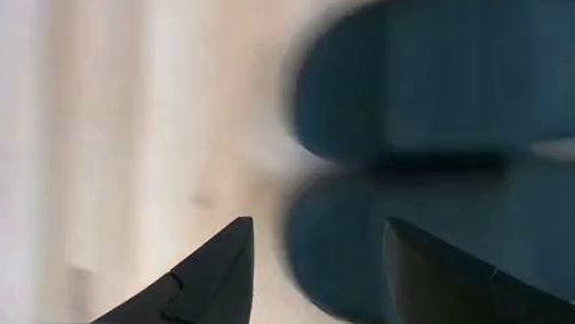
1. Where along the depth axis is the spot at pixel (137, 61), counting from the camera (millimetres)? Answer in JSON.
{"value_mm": 265}
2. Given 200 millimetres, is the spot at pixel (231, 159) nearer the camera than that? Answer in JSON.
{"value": false}
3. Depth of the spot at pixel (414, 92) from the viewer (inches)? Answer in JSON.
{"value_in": 8.6}
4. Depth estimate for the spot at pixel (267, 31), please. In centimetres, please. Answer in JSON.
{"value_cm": 25.6}
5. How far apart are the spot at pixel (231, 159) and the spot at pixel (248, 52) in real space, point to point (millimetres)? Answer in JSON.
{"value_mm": 66}
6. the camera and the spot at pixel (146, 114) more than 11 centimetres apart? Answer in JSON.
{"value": true}
